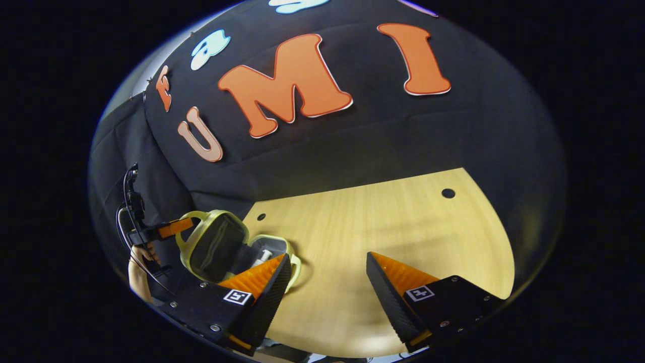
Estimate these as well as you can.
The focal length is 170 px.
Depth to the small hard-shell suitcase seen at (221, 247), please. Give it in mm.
About 427 mm.

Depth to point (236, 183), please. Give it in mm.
About 726 mm.

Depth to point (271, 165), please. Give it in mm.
About 619 mm.

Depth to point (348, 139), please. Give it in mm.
About 498 mm.

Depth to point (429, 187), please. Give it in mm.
About 529 mm.

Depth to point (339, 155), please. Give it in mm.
About 551 mm.

